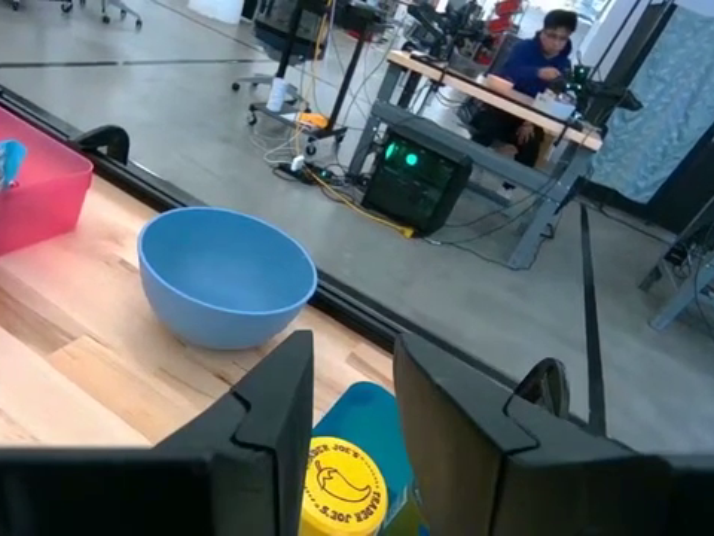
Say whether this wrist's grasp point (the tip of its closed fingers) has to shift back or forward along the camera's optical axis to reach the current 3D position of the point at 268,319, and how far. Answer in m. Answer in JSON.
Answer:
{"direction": "forward", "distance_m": 0.247}

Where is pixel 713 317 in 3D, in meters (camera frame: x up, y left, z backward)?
(-0.330, -2.335, -3.407)

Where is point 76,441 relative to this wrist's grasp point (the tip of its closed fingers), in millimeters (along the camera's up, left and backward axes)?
(-91, 178, -180)

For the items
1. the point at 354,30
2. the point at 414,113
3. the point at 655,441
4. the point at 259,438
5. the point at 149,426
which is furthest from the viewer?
the point at 354,30

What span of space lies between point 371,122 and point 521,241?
120.5 cm

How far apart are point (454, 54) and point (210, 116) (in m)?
1.706

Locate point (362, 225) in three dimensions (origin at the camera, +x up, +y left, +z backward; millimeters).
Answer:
(246, -23, -2838)

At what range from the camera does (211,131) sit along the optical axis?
3150 mm

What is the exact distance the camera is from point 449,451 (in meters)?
0.075

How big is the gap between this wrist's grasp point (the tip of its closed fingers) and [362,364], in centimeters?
36.0

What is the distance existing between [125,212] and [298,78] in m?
3.442

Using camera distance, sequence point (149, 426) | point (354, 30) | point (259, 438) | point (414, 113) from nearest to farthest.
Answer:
point (259, 438)
point (149, 426)
point (414, 113)
point (354, 30)

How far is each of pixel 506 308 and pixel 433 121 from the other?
1.308 metres

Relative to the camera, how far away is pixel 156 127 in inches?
114.21

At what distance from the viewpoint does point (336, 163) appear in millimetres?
3388

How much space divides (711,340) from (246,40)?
5.027m

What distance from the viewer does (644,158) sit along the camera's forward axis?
5.269 m

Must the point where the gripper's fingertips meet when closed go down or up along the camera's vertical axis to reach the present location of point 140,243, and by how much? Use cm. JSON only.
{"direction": "up", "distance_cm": 3.8}

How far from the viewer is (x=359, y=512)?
0.206 m

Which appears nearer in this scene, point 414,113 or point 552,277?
point 414,113

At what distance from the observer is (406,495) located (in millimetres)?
289

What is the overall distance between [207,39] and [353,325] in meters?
5.462

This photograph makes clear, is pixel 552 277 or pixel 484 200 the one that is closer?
pixel 552 277

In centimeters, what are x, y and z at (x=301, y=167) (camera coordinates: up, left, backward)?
(64.1, 36.2, -308.3)

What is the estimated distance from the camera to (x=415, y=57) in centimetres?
296.5

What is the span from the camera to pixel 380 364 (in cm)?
47.2

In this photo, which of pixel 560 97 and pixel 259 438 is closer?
pixel 259 438
